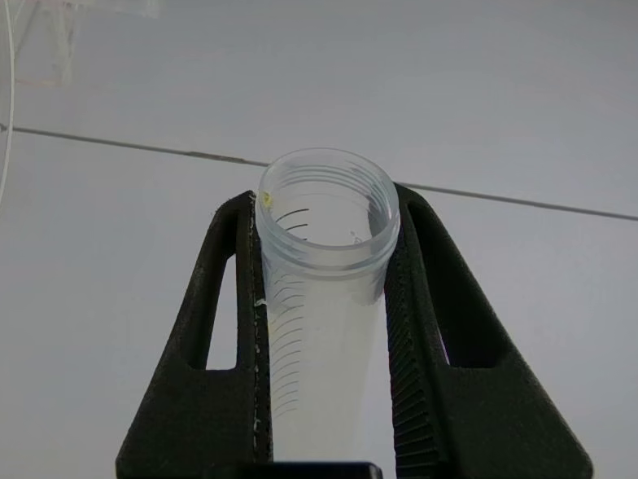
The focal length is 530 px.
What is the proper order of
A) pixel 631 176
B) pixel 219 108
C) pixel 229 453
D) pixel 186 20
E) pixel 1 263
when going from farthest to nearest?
1. pixel 631 176
2. pixel 186 20
3. pixel 219 108
4. pixel 1 263
5. pixel 229 453

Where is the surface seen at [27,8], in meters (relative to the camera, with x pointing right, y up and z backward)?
(-0.247, 0.195, -0.423)

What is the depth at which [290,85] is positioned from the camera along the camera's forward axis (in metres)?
0.470

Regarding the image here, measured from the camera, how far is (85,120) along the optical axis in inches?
15.78

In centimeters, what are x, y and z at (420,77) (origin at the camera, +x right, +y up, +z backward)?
(9.5, 15.4, -50.8)

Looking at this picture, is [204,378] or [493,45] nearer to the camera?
[204,378]

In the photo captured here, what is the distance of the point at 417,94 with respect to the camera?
49.6 centimetres

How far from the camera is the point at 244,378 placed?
0.110m

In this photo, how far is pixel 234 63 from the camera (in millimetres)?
467

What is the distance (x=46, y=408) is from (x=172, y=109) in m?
0.246

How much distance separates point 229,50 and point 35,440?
349mm

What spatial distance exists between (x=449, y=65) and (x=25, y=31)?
388 millimetres

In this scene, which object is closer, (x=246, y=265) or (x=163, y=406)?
(x=163, y=406)

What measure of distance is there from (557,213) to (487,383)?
1.314 feet

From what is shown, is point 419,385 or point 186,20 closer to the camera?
point 419,385

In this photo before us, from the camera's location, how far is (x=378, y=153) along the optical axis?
0.455 meters

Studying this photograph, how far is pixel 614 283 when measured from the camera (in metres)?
0.448

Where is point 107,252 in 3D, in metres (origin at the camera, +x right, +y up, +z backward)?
(-0.147, -0.009, -0.356)

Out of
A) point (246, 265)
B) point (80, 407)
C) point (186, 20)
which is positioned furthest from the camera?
point (186, 20)

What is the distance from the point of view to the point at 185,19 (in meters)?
0.479

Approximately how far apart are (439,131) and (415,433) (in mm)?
403

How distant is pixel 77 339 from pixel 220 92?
0.779 feet

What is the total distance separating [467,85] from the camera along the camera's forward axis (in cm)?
51.7
